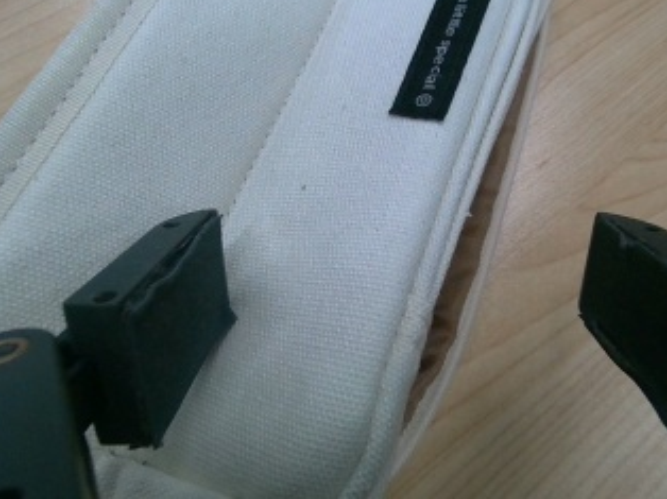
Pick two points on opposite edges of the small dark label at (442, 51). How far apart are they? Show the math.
Physical size ≈ 1.5 cm
Opposite edges: (418, 42), (465, 61)
Apparent size = √((465 - 418)² + (61 - 42)²) = 51 px
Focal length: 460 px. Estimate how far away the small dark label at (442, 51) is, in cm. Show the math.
Depth = focal length · physical size / apparent size = 460 · 1.5 / 51 = 13.5 cm
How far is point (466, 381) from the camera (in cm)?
12.3
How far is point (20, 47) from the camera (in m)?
0.14
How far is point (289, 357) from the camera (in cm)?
10.0
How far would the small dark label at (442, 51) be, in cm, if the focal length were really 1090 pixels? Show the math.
Depth = focal length · physical size / apparent size = 1090 · 1.5 / 51 = 32.1 cm
